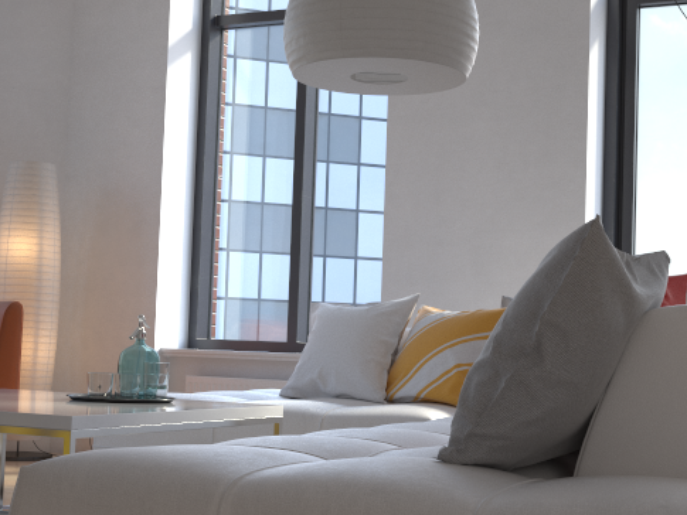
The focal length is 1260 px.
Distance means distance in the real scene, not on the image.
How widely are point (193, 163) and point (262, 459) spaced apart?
5.01m

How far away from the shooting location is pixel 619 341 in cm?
217

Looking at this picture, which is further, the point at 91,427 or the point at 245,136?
the point at 245,136

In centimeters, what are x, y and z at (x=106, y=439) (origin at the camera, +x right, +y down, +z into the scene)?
(-87, 67, 459)

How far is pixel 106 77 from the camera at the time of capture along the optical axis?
6965mm

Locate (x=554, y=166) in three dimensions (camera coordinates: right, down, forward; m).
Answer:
(0.98, -0.43, 5.88)

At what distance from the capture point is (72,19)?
279 inches

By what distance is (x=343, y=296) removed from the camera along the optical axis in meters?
6.78

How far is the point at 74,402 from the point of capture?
3.55m

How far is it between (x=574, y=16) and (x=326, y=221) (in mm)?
1771

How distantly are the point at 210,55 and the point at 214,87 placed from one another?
0.58 ft

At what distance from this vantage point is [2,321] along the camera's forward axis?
5.70 m

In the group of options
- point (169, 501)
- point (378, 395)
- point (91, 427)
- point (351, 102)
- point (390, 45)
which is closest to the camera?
point (169, 501)

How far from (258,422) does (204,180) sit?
349cm

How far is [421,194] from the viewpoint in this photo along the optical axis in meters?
6.14

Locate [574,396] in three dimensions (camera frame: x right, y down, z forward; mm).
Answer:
(392, 237, 2145)

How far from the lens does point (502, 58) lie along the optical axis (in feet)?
19.8

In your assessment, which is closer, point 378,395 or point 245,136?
point 378,395

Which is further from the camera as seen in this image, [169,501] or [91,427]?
[91,427]

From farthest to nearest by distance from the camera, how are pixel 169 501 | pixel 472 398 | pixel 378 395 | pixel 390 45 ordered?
1. pixel 378 395
2. pixel 390 45
3. pixel 472 398
4. pixel 169 501

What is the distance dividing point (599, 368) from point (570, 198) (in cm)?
377

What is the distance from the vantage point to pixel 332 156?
688 cm

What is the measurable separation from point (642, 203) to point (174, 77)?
2.59 meters
